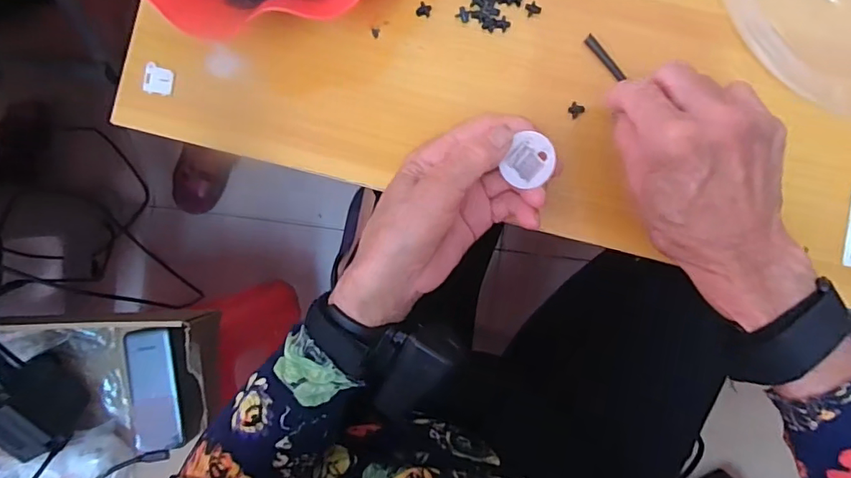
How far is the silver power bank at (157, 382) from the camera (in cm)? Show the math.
Edges: (144, 329), (159, 450)
True size ≈ 12.9 cm
Size in the image = √((159 - 144)² + (450 - 329)²) = 122 px
Focal length ≈ 500 px
Distance = focal length × true size / size in the image = 500 × 12.9 / 122 = 52.9 cm
